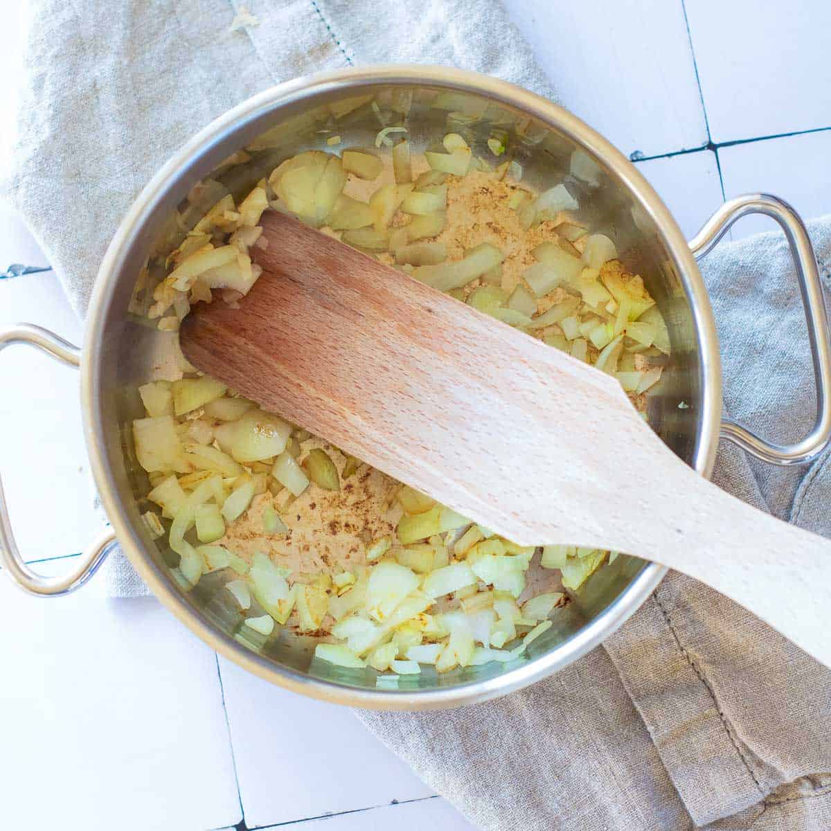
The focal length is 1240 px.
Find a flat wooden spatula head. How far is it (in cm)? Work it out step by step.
Pixel: (420, 388)
Endpoints: (201, 305), (643, 485)
Size in the image = √((643 − 201)² + (485 − 305)²) = 477 px
Actual size ≈ 14.1 cm
Depth = focal length × actual size ÷ size in the image = 1240 × 14.1 ÷ 477 = 36.7 cm
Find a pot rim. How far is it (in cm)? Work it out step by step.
Pixel: (310, 94)
Endpoints: (345, 702), (429, 69)
Size in the image = √((429 − 345)² + (702 − 69)²) = 639 px
Actual size ≈ 17.7 cm
Depth = focal length × actual size ÷ size in the image = 1240 × 17.7 ÷ 639 = 34.3 cm
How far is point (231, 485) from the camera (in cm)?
39.0
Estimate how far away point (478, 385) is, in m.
0.36
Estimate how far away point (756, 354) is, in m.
0.39
